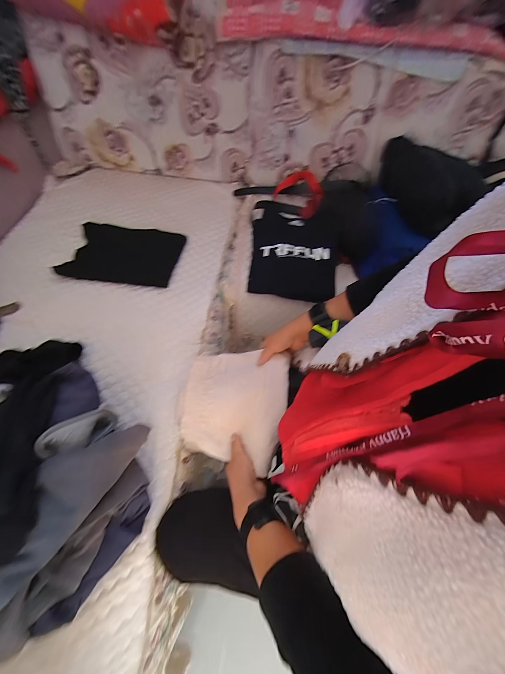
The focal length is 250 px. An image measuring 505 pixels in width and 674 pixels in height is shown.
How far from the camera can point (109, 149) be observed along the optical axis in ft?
3.14

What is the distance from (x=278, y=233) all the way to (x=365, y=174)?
16.20 inches

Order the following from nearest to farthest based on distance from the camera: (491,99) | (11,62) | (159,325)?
(159,325) < (491,99) < (11,62)

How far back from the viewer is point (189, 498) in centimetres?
49.3

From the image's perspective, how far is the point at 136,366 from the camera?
0.60m

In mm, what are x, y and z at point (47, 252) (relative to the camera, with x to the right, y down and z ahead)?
(-645, -266, 771)

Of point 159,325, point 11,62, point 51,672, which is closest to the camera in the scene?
point 51,672

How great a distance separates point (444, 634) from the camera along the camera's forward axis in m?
0.12

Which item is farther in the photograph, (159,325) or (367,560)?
(159,325)

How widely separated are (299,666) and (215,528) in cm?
26.5

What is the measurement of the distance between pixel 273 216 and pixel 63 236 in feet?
2.33

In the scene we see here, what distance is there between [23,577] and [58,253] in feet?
2.62

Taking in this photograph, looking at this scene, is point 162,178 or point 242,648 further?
point 242,648

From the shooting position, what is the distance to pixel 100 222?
2.811 feet

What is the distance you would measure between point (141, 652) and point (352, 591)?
437 millimetres

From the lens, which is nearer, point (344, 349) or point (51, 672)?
point (344, 349)

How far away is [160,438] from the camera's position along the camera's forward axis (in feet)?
1.71

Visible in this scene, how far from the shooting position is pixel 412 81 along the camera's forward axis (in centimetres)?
77.0

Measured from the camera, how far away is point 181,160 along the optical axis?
3.075 feet

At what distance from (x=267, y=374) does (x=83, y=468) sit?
33.8 centimetres

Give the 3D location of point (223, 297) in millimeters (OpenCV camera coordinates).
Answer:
(-85, -114, 714)

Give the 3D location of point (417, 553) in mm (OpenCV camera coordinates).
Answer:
(93, 122, 138)

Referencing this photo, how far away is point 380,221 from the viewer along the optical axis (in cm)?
80.5
